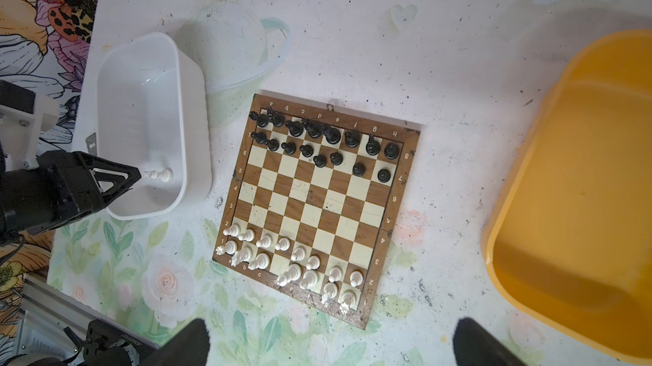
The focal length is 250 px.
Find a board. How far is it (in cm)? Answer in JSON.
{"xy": [322, 207], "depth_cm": 33.4}
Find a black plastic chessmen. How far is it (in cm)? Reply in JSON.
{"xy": [392, 149], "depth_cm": 30.3}
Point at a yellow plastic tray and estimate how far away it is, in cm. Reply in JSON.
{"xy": [590, 240], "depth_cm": 26.4}
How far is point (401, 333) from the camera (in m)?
0.316
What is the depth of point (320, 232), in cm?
33.3
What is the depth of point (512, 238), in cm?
28.3
